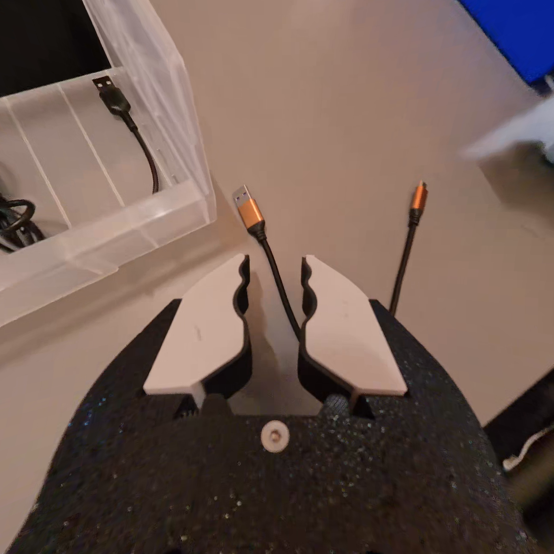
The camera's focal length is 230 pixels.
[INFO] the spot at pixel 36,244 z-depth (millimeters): 104
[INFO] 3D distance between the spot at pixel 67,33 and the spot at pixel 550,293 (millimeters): 401
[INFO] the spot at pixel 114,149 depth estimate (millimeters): 166
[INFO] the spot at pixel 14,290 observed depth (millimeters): 101
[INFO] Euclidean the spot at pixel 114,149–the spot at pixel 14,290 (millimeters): 117
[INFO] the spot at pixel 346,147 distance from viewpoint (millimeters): 195
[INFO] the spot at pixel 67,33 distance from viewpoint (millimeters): 146
